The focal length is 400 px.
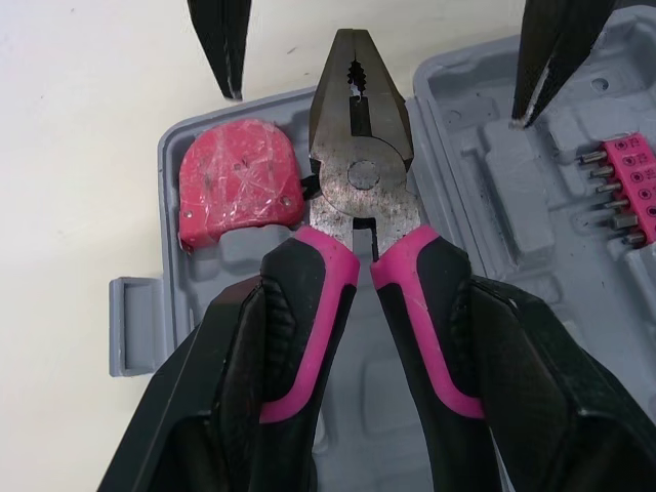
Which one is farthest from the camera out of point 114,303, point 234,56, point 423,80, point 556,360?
point 423,80

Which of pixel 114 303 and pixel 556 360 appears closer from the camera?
pixel 556 360

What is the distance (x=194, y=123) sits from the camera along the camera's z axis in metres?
0.199

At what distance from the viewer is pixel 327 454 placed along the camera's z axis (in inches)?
6.23

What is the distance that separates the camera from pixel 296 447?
80 millimetres

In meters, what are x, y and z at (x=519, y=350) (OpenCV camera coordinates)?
(0.032, 0.017, 0.069)

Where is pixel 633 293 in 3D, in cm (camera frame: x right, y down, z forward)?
(11.9, 1.7, 15.6)

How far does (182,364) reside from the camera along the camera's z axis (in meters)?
0.064

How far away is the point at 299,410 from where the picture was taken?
0.268 feet

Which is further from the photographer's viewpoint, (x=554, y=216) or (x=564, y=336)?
(x=554, y=216)

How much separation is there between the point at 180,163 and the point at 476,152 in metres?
0.142

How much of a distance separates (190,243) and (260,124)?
0.066 meters

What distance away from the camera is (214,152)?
0.191 m

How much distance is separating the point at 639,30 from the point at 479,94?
7.4 centimetres

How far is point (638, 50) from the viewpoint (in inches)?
7.28

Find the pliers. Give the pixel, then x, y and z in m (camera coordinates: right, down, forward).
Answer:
(360, 174), at (0.008, -0.019, 0.105)

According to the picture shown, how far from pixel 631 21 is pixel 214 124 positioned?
0.660ft

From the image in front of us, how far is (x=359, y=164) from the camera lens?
0.347ft
